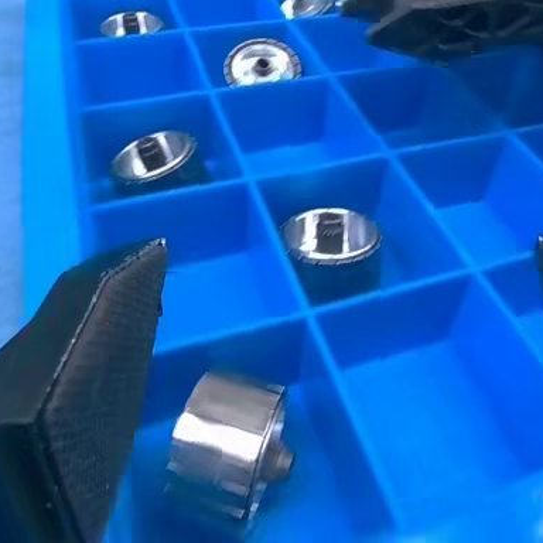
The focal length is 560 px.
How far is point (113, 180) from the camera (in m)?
0.215
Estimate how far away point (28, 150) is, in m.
0.176
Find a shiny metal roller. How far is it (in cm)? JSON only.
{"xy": [228, 451], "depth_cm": 13.0}
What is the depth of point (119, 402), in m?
0.078
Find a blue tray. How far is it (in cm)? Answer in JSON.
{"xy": [436, 429], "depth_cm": 16.2}
